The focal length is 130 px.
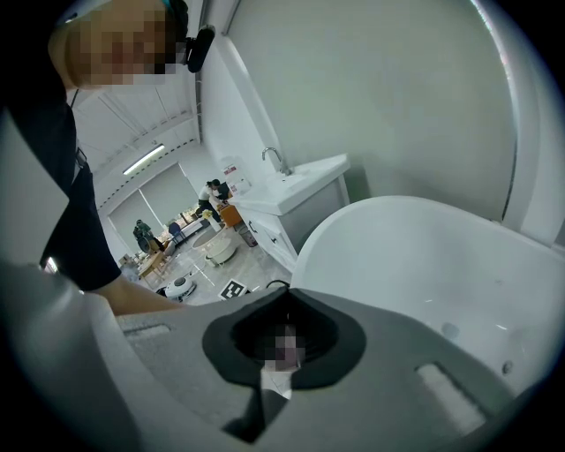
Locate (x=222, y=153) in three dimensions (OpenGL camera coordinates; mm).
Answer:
(-1336, 1508, -2520)

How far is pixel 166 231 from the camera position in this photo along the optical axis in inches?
156.66

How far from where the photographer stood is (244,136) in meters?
1.361

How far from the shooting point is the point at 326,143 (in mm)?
834

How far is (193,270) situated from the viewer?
209.9 centimetres

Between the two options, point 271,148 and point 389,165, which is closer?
point 389,165

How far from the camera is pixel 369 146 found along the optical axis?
625 millimetres

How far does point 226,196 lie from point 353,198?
4.230 meters

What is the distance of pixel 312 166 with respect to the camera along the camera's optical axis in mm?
849

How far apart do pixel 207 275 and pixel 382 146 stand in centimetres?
243.5

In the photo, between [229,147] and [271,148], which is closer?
[271,148]

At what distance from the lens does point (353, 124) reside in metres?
0.615

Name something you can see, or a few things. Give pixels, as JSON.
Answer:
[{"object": "tub", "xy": [425, 257]}]

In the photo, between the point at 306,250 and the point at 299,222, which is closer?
the point at 306,250

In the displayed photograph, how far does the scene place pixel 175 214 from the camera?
4.036m

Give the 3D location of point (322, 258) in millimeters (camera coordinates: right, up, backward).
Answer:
(111, -103, -381)

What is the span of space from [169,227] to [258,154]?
15.212 ft

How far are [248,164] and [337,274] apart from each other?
1.824 meters
